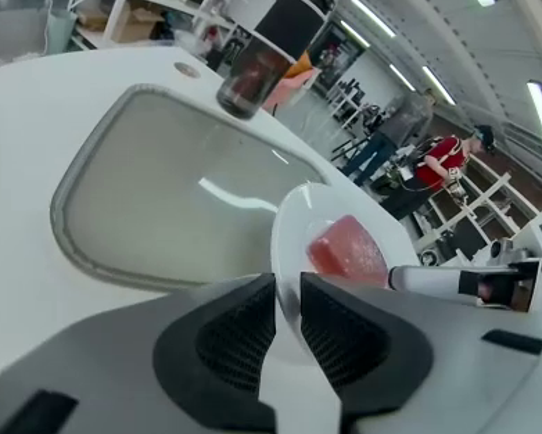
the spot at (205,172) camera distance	22.9 centimetres
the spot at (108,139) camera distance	16.7 centimetres
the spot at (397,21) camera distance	278.5 centimetres
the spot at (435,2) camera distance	147.5 centimetres
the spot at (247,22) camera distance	426.0 centimetres
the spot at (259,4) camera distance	383.9 centimetres
